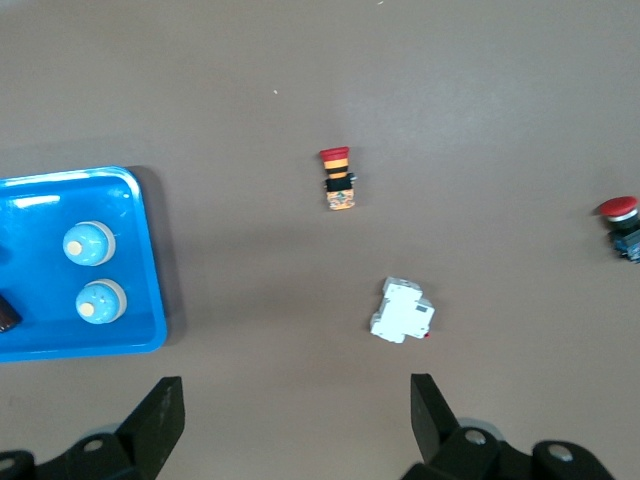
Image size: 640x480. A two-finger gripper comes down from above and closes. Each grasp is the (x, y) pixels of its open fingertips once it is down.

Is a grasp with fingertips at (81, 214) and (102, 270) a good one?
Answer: Yes

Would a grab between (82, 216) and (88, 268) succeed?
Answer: Yes

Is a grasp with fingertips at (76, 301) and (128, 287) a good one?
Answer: Yes

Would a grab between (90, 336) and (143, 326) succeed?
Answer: No

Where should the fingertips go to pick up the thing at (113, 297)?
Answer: [[89, 274], [120, 324]]

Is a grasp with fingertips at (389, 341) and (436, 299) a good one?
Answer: Yes

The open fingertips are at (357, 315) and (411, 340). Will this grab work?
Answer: Yes

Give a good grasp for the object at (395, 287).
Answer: [[374, 294], [431, 326]]

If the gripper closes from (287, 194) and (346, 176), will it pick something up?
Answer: No

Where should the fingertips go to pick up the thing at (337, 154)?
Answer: [[318, 182], [362, 174]]

